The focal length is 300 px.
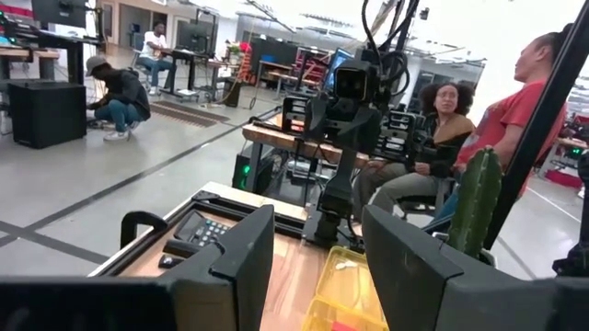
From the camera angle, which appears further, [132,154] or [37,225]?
[132,154]

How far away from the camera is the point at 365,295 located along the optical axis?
62.0 centimetres

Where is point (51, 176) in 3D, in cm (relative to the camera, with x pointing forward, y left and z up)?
(250.0, 207.4, -6.9)

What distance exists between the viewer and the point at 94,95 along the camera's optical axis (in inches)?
147.55

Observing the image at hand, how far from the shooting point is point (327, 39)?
5.183 meters

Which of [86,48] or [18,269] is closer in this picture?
[18,269]

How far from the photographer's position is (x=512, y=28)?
13.753 feet

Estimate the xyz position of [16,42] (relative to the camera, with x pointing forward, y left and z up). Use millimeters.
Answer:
(3061, 2903, 1297)

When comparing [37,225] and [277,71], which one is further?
[277,71]

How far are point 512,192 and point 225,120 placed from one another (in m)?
4.928

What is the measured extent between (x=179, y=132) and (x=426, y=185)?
134.05 inches

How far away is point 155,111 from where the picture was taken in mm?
4945

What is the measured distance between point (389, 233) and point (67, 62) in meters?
4.550

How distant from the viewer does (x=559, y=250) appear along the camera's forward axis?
121.65 inches

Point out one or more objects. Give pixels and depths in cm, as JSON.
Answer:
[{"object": "calculator", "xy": [207, 229], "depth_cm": 69.5}]

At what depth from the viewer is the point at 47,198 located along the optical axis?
2205 millimetres

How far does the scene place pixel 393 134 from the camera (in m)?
0.418

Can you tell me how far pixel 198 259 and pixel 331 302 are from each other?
564 millimetres
